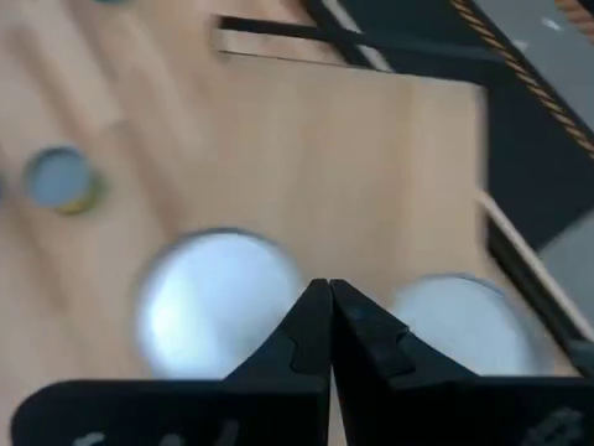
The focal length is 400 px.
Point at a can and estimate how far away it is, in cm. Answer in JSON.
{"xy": [64, 185], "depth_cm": 39.8}
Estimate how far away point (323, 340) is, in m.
0.072
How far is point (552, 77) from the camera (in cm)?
144.8
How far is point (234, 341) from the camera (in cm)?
15.9
